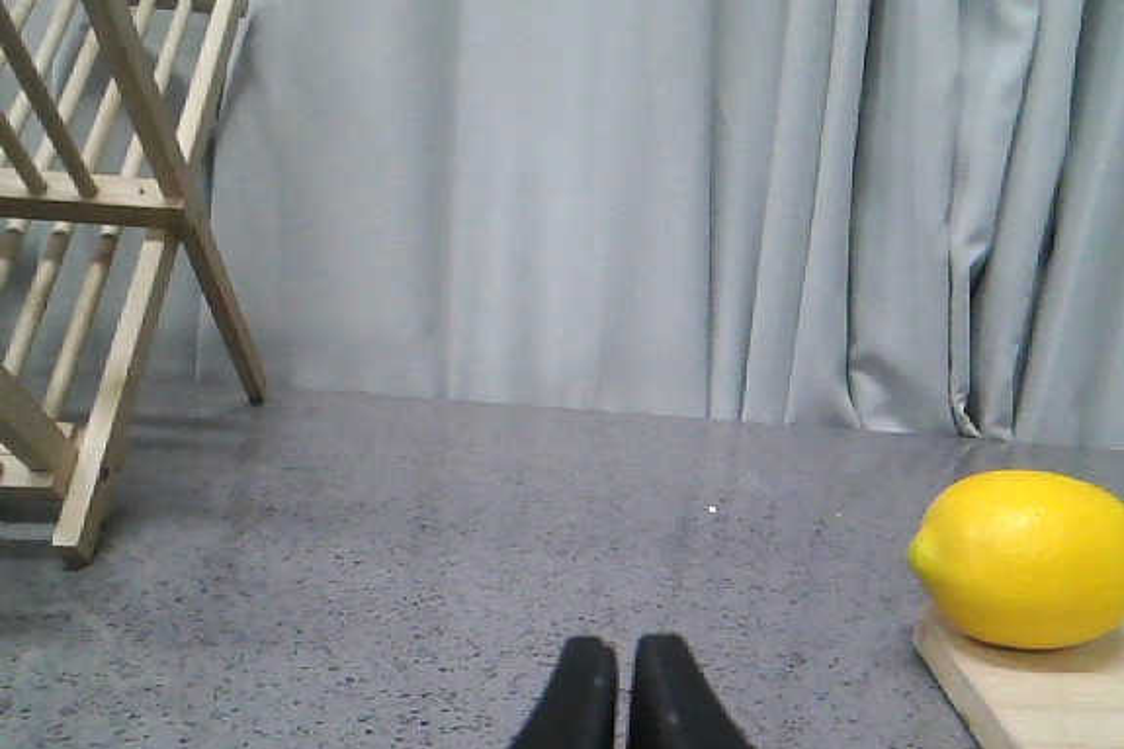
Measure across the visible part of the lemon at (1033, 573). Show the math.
Actual span ≈ 6.4 cm
Endpoints: (1033, 470), (1033, 648)
Span in pixels = 648 − 470 = 178 px
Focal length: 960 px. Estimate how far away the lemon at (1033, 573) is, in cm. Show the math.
Distance from the camera = focal length × actual span ÷ span in pixels = 960 × 6.4 ÷ 178 = 34.5 cm
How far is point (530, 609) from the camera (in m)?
0.397
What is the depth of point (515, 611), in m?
0.396
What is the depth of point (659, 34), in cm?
64.7
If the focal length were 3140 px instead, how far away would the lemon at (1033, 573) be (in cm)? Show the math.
Distance from the camera = focal length × actual span ÷ span in pixels = 3140 × 6.4 ÷ 178 = 112.9 cm
